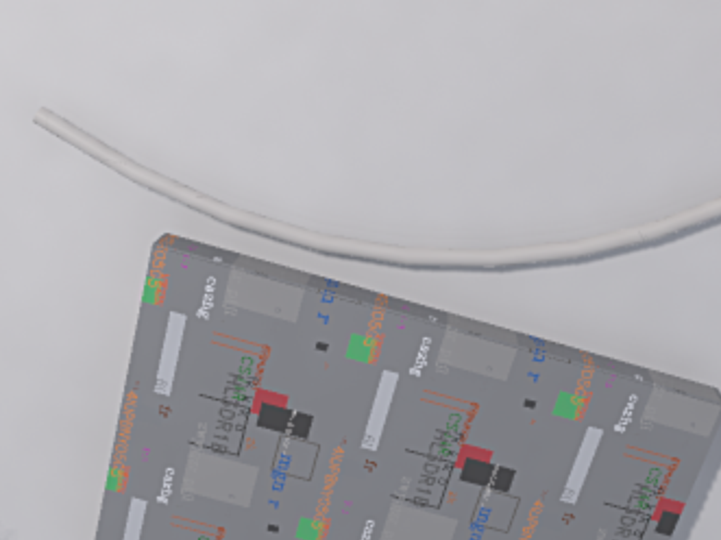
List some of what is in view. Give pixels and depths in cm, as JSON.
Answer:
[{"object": "book", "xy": [390, 475], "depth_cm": 35.3}]

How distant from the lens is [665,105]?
322 millimetres

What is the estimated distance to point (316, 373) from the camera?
1.128 feet

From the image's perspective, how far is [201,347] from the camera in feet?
1.13

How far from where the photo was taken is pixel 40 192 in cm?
35.1
